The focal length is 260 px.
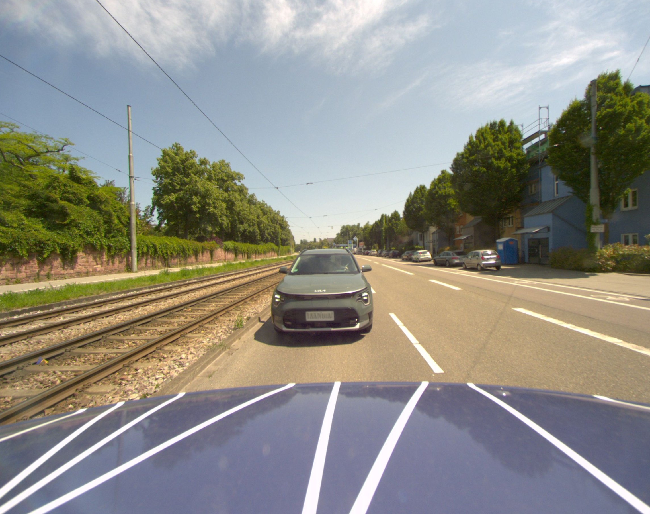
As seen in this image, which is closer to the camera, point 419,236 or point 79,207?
point 79,207

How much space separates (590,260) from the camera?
13.5 meters

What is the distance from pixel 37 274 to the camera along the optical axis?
44.0 feet

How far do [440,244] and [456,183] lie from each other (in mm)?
16113

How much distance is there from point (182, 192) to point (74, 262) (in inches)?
810

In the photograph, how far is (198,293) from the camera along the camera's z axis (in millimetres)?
11454

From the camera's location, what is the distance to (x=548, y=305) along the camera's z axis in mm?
6955

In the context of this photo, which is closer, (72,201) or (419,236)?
(72,201)

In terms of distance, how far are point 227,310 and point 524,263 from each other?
80.1 feet

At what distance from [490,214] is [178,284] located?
87.5 ft

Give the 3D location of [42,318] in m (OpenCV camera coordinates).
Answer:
(-7.18, 1.57, 7.04)

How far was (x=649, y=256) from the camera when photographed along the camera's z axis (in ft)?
42.2

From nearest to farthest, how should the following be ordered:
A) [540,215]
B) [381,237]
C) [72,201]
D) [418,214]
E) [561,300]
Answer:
[561,300] → [72,201] → [540,215] → [418,214] → [381,237]

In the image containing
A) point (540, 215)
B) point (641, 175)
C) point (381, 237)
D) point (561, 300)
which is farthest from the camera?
point (381, 237)

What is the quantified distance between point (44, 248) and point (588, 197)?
30.1 metres

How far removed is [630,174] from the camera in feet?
42.8

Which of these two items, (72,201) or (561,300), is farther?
(72,201)

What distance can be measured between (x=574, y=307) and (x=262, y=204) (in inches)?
2710

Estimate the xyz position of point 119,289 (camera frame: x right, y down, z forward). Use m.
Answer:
(-8.25, 1.30, 10.96)

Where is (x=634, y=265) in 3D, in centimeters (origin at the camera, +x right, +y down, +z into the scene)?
(1671, 48, 1310)

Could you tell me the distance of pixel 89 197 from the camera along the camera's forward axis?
16.5 m

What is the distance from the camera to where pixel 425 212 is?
3653cm

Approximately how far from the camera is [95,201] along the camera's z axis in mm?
16529
